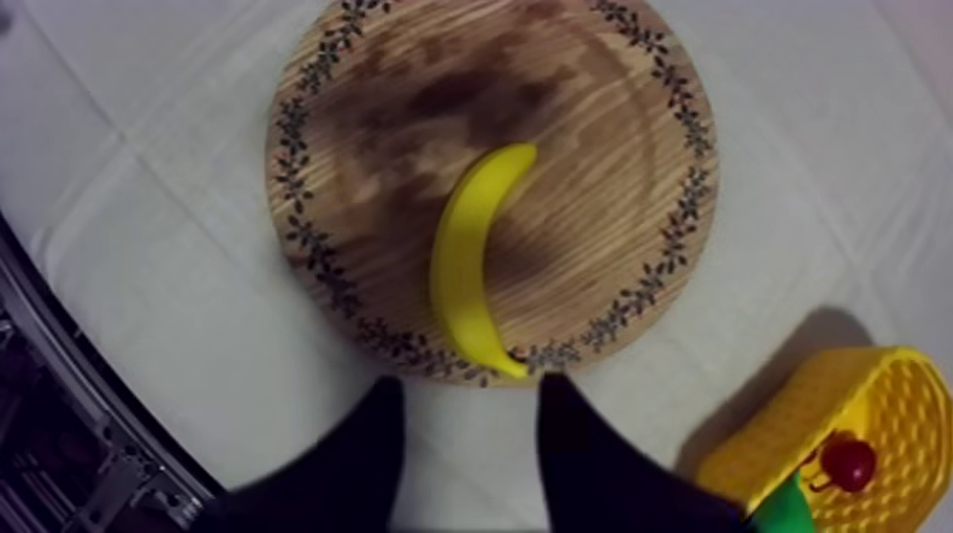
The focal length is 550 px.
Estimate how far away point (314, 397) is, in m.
0.353
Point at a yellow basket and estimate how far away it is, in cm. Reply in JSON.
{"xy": [891, 404], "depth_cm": 36.9}
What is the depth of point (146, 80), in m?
0.325
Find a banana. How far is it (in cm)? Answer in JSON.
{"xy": [458, 296], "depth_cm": 31.8}
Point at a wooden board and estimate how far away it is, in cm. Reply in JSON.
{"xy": [428, 80], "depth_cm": 34.4}
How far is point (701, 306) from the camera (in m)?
0.374
